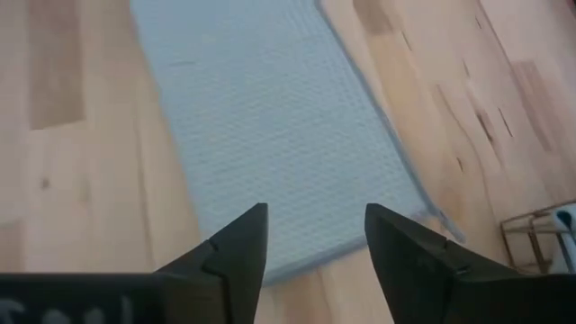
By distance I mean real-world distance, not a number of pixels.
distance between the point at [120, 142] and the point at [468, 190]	30 cm
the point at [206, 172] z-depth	24 cm
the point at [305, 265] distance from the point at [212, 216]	8 cm
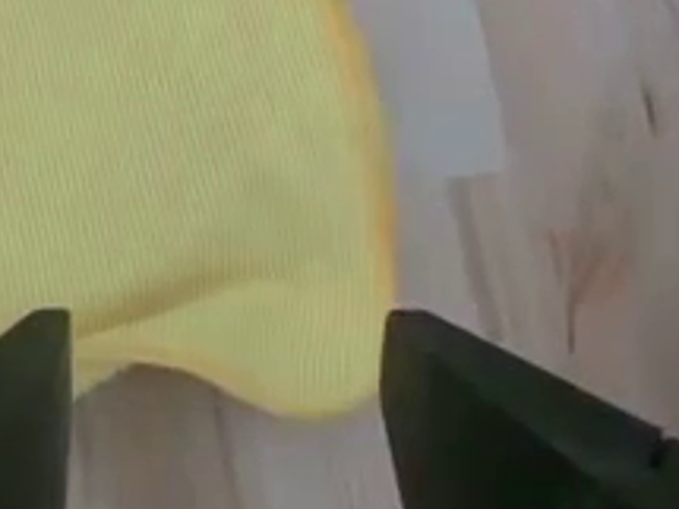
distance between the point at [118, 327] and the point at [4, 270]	3 cm
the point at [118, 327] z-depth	26 cm
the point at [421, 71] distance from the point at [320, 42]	3 cm
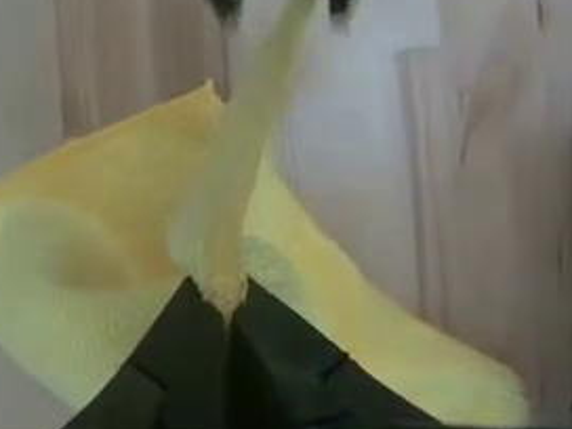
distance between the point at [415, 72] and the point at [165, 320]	26 cm
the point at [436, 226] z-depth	33 cm
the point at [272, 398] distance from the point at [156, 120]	24 cm
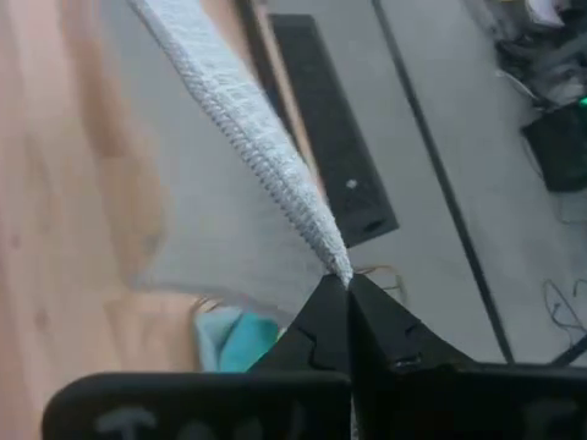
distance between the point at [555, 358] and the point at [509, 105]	151 cm
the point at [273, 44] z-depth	56 cm
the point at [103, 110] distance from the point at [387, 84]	177 cm
